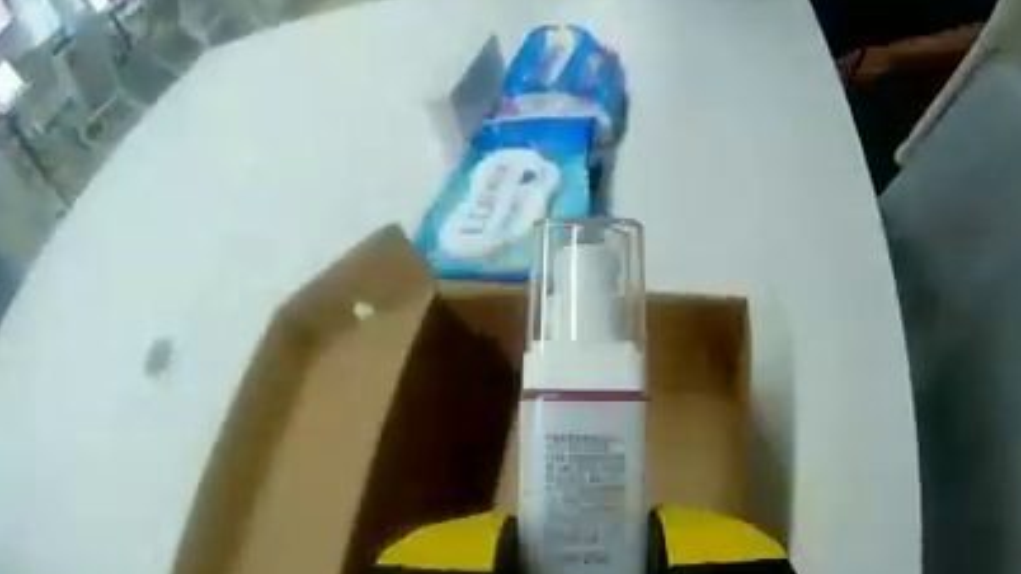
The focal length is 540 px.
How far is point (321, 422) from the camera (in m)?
0.28
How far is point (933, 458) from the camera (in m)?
0.27
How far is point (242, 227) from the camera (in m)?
0.47
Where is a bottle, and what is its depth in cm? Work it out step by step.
Position in the image: (582, 493)
Edge pixels: (521, 473), (643, 473)
Size in pixels = 643 - 521 = 122 px
True size ≈ 2.5 cm
Distance = focal length × true size / size in pixels = 540 × 2.5 / 122 = 11.1 cm
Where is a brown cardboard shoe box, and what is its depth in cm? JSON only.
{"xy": [369, 425], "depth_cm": 22.6}
